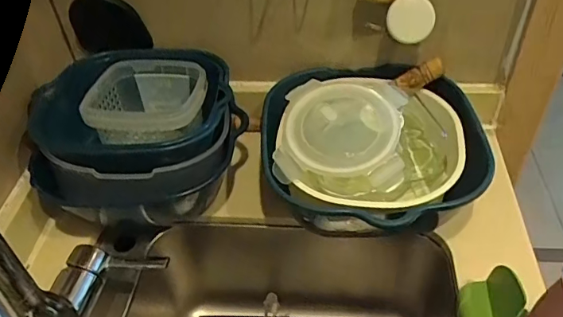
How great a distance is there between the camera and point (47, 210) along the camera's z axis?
23.71 inches

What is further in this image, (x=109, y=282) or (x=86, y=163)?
(x=109, y=282)

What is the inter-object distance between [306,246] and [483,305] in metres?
0.305

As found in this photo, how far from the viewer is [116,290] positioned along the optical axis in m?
0.562

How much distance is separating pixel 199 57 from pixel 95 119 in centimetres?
14.9

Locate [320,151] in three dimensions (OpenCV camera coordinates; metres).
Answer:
(0.043, -0.007, 0.531)

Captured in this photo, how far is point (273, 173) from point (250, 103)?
189 mm

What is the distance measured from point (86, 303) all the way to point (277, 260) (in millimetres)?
345

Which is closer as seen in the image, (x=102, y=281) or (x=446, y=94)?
(x=102, y=281)

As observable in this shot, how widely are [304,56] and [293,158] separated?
8.11 inches

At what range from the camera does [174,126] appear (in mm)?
534

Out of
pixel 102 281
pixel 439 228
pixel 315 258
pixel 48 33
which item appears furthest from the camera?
pixel 315 258

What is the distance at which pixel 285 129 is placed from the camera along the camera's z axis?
547 millimetres

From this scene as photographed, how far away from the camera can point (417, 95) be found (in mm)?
609

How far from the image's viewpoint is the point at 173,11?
0.694 meters

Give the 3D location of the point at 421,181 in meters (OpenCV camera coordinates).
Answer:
(0.164, 0.027, 0.575)

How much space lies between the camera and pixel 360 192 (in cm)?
52.3

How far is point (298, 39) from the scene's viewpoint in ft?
2.158

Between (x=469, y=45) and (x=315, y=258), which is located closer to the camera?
(x=469, y=45)

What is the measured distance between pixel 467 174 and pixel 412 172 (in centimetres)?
8.6

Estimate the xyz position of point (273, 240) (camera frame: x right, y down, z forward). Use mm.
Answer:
(-12, 127, 756)

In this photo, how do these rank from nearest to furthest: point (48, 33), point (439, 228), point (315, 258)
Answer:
1. point (439, 228)
2. point (48, 33)
3. point (315, 258)

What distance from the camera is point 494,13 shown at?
1.974 feet
